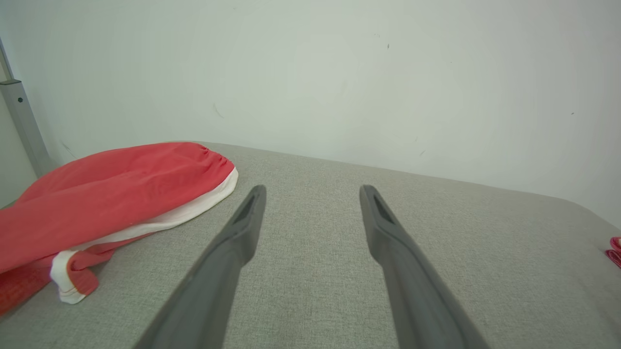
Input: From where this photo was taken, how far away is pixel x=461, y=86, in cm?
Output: 57.0 centimeters.
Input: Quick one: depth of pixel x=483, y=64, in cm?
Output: 54.9 centimeters.
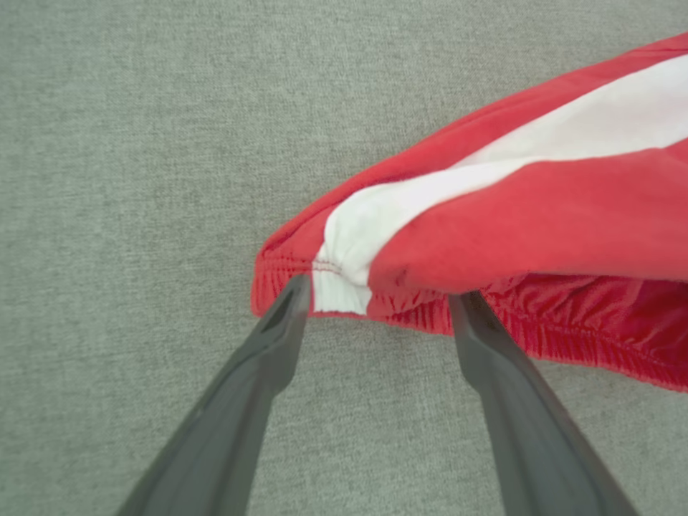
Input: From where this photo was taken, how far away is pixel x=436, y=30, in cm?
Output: 14.5 centimeters.
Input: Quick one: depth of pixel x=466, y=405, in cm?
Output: 12.3 centimeters.
